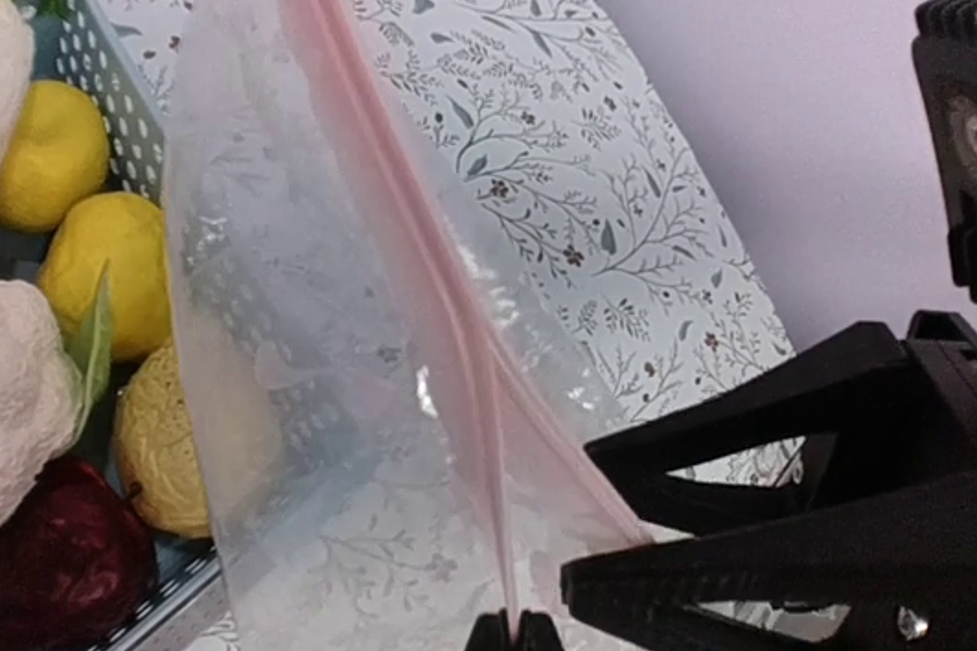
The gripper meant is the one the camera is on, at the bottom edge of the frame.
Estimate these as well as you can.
Looking down the gripper's axis, the fingertips are behind the food at (57, 157) by 16.1cm.
In this image, the food at (57, 157) sits on the gripper's left.
Looking through the wrist camera, the vertical separation between the gripper's forward line and the food at (57, 157) is 5.7cm up.
